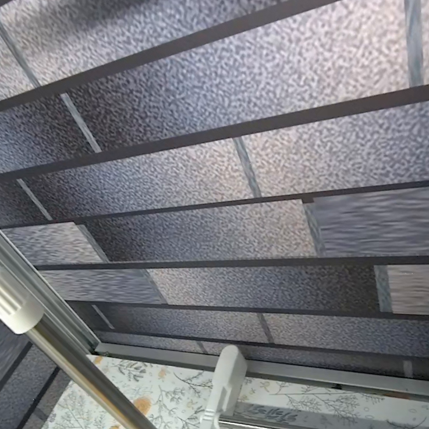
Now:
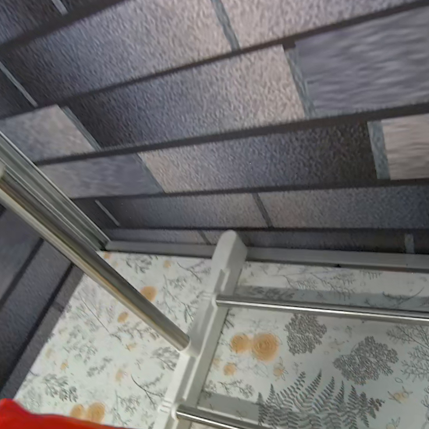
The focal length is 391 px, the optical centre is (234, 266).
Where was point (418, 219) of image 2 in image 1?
[417, 349]
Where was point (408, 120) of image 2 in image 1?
[411, 268]
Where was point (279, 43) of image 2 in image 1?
[298, 197]
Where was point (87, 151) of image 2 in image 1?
[94, 262]
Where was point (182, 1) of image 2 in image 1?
[213, 157]
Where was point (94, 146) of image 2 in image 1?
[103, 259]
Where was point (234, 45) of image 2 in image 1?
[256, 194]
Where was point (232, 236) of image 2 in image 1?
[234, 351]
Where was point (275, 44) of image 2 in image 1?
[295, 197]
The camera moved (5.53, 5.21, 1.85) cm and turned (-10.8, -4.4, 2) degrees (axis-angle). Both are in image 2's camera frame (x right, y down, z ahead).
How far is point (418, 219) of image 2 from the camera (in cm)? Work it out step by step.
Same point in image 1: (417, 349)
Lens distortion: small, but non-square pixels can throw off triangulation
Estimated depth ≈ 50.8 cm
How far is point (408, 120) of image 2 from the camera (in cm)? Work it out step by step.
Same point in image 1: (411, 268)
Lens distortion: small, but non-square pixels can throw off triangulation
Estimated depth ≈ 40.3 cm
